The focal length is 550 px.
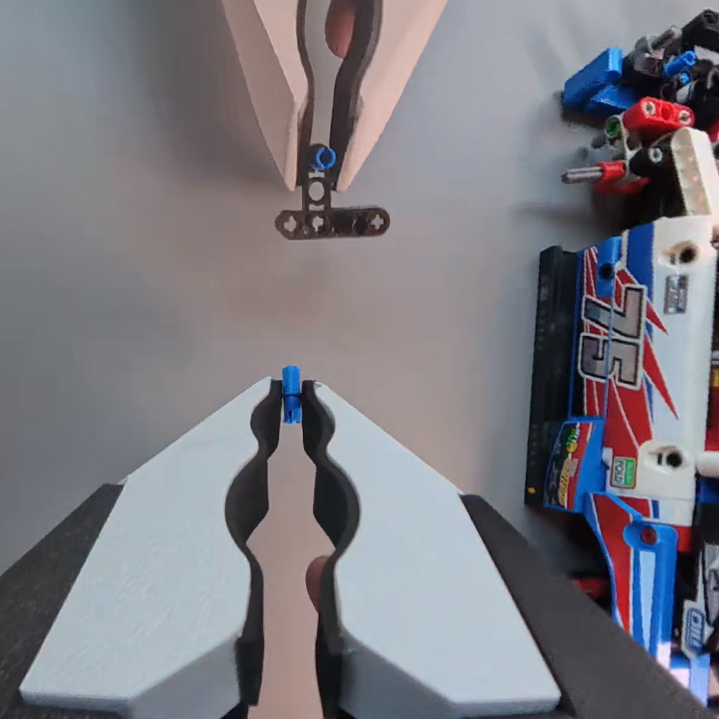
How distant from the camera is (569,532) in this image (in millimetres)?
220

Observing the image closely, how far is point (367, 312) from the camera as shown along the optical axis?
0.649ft

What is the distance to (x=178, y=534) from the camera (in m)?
0.080

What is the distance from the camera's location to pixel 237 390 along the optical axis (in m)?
0.176

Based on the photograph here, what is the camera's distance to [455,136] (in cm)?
22.0

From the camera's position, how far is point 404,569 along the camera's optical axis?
0.078 metres

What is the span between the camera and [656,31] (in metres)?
0.263

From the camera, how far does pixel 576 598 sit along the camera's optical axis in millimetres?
76

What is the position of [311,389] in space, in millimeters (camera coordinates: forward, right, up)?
(130, -12, -8)

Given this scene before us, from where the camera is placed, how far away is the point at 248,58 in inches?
5.45
